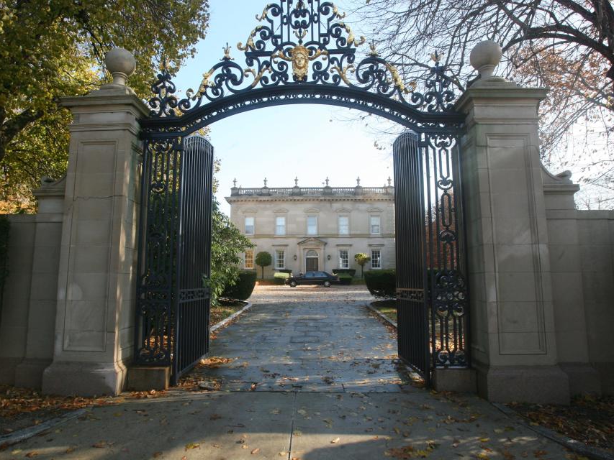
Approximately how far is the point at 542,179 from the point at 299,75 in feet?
11.2

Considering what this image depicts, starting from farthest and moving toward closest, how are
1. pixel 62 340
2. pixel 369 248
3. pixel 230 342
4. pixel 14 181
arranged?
pixel 369 248, pixel 14 181, pixel 230 342, pixel 62 340

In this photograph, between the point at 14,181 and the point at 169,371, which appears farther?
the point at 14,181

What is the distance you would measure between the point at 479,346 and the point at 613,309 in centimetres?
177

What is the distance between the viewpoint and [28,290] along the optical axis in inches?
211

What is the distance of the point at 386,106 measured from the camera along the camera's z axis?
5680mm

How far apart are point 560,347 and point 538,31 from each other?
6.13m

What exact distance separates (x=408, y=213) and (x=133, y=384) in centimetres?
441

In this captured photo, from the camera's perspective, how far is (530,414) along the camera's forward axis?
4346 mm

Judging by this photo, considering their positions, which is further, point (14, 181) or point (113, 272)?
point (14, 181)

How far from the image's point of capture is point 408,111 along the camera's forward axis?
557 centimetres

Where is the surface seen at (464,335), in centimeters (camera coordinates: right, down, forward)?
(207, 138, 546)

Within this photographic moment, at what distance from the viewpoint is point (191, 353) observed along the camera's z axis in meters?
6.04

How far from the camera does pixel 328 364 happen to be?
6.70 m

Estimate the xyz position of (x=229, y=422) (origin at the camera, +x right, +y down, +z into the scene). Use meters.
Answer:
(-0.77, 1.90, 4.05)

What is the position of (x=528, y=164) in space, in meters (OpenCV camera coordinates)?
(2.74, -0.80, 5.16)

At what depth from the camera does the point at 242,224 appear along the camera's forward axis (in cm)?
4372

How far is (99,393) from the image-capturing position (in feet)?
15.8

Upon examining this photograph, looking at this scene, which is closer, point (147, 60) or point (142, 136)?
point (142, 136)

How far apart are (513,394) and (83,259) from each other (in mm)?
5344

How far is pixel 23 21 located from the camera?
7.50 metres

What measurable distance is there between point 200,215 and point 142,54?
5.84m

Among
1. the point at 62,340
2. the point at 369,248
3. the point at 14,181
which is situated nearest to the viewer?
the point at 62,340
